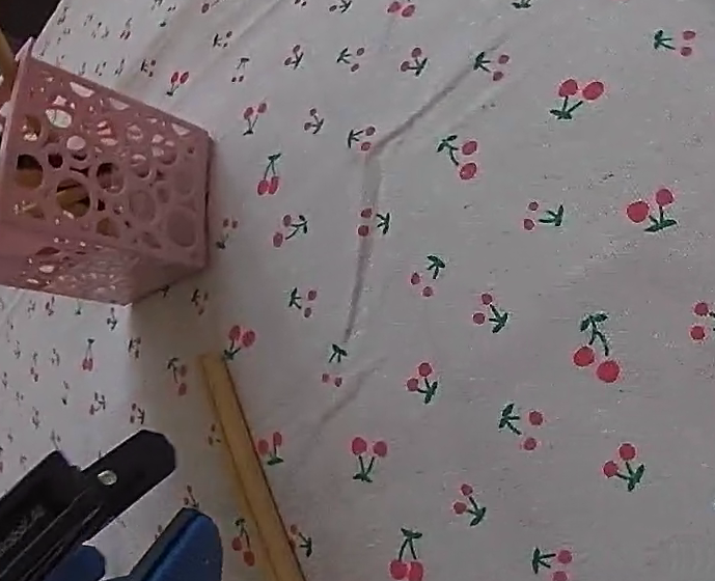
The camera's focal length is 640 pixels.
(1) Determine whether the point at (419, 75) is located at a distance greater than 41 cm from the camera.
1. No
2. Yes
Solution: 1.
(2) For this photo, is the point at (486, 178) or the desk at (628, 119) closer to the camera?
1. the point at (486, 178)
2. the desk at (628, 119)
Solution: 2.
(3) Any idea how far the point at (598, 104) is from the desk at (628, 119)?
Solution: 1.1 cm.
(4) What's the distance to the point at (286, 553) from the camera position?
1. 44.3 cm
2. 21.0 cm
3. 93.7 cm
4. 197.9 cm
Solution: 2.
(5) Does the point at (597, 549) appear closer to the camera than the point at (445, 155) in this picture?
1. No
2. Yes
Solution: 2.
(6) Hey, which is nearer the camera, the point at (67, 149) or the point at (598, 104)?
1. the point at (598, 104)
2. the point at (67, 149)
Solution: 1.
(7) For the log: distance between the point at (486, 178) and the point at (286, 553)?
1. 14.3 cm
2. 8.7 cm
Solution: 1.
